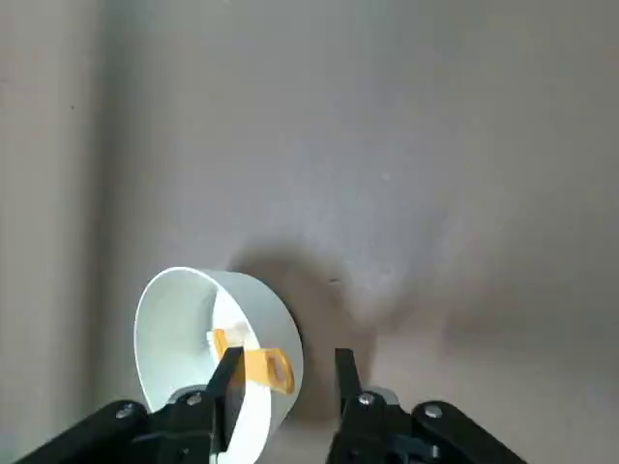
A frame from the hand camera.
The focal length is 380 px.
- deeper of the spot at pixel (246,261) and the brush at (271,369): the spot at pixel (246,261)
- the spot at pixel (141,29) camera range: 286 mm
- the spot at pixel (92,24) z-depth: 325 mm
